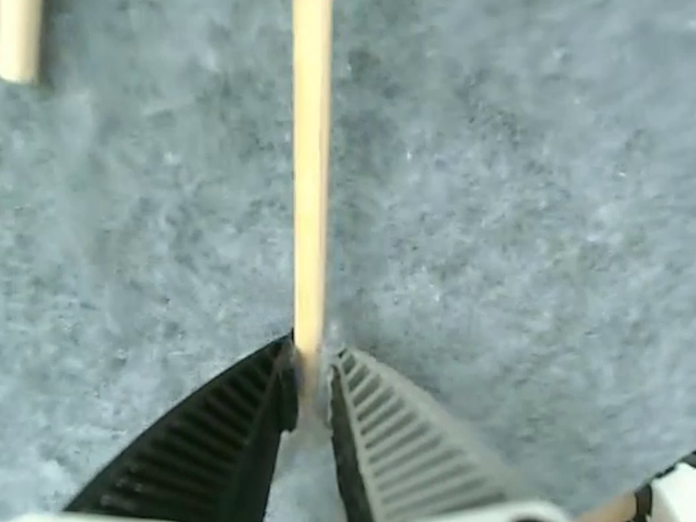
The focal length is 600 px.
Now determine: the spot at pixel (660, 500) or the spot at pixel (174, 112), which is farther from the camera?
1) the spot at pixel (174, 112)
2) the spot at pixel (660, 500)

2) the spot at pixel (660, 500)

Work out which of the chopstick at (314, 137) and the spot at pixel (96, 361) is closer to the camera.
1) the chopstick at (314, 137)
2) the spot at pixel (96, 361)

1) the chopstick at (314, 137)

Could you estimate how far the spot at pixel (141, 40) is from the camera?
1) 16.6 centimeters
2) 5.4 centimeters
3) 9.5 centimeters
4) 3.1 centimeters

3) 9.5 centimeters

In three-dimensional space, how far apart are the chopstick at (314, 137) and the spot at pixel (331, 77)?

1.0 centimeters

